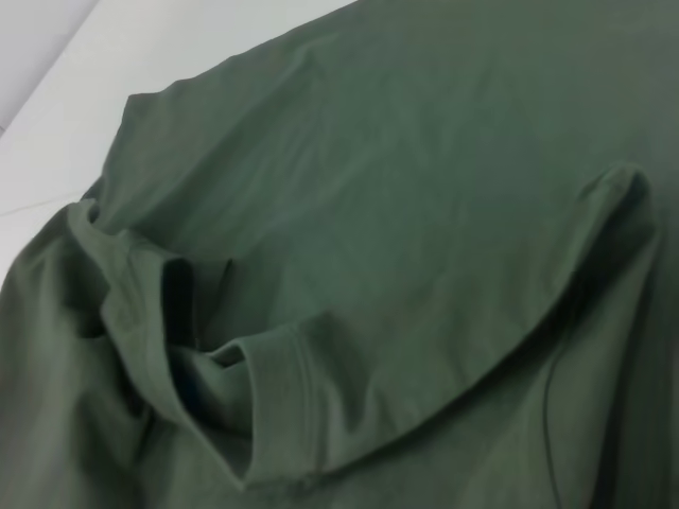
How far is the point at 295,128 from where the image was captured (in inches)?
18.29

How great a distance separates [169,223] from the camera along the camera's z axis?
472mm

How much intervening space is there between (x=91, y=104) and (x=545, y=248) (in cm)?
64.1

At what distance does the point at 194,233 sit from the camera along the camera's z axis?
17.67 inches

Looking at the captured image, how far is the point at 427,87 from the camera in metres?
0.40

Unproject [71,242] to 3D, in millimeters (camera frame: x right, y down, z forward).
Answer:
(-195, -11, 462)

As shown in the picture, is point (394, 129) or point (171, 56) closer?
point (394, 129)

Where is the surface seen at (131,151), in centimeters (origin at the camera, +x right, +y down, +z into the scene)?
(-20.2, -10.0, 60.9)

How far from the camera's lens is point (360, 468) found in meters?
0.27

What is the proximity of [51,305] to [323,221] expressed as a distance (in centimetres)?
19.8

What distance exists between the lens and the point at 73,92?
0.83 meters

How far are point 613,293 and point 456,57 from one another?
8.38 inches

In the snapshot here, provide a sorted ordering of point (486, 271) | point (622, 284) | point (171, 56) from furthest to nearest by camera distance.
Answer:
1. point (171, 56)
2. point (486, 271)
3. point (622, 284)

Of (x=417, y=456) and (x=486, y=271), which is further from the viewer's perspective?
(x=486, y=271)

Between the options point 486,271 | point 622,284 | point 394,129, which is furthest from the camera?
point 394,129

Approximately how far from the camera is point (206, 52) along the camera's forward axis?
65.7cm

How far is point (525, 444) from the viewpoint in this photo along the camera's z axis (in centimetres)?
23.2

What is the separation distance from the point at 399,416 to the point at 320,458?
0.04 m

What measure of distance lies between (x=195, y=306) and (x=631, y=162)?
255 mm

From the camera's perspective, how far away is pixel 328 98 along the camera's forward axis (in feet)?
1.53

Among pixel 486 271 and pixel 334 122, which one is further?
pixel 334 122

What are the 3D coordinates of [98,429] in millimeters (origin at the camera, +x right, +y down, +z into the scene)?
(-135, 95, 355)

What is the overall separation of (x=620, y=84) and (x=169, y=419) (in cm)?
28.4
